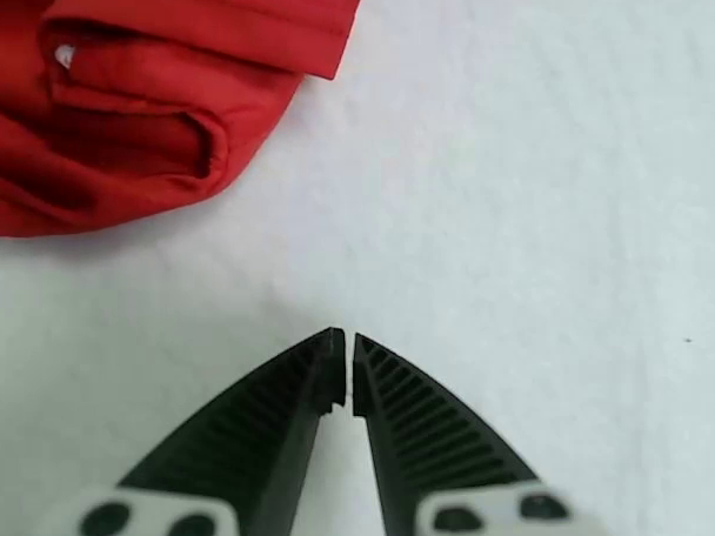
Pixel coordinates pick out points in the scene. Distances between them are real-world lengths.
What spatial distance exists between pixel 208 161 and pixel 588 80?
0.396 feet

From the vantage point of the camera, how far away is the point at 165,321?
159 mm

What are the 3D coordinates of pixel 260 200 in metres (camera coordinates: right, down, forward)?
(-0.030, -0.021, 0.164)

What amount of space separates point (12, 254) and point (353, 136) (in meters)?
0.108

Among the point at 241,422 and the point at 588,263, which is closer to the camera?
the point at 241,422

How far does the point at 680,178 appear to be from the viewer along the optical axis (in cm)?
16.3

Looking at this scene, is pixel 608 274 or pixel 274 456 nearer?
pixel 274 456

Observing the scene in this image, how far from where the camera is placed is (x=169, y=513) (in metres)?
0.076

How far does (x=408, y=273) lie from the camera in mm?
162

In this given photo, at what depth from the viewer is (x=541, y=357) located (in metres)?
0.158

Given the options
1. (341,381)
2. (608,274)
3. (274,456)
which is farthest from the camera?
(608,274)

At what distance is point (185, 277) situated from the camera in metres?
0.161

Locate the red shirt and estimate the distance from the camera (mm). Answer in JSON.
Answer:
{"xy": [152, 106], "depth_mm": 144}

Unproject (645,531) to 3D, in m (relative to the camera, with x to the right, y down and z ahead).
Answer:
(0.083, 0.076, 0.149)

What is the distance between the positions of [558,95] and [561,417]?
10.0 centimetres

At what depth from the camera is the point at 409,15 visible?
17.2 centimetres

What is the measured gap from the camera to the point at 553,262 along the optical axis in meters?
0.161

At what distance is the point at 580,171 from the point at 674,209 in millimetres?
31
